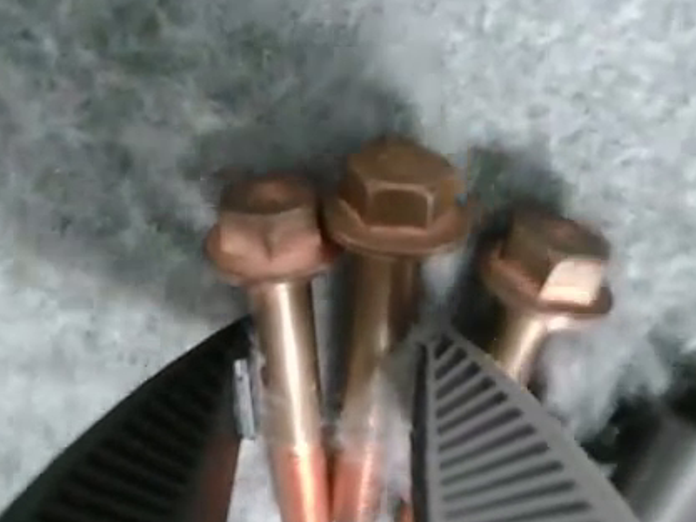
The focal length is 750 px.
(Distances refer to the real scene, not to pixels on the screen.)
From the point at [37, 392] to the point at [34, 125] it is 50 mm.
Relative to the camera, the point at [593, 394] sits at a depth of 125 mm.
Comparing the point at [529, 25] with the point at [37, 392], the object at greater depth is the point at [37, 392].
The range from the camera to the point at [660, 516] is 121 mm.
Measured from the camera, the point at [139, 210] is 110 mm away.
